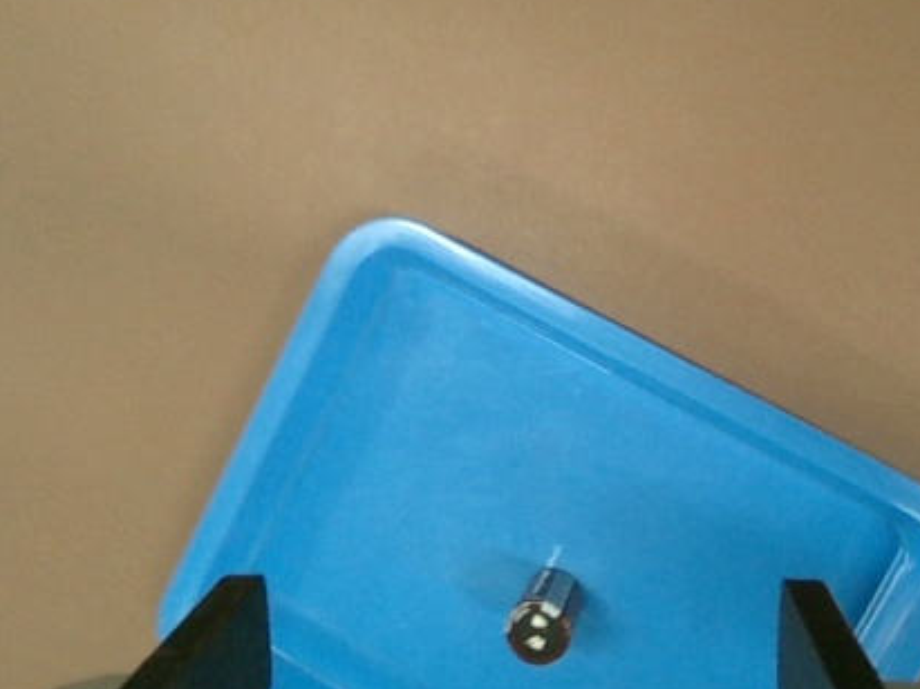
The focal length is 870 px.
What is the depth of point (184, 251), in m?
0.457
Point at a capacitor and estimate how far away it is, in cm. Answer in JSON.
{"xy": [542, 618], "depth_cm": 38.9}
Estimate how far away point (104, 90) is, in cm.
46.1
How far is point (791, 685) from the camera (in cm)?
14.1
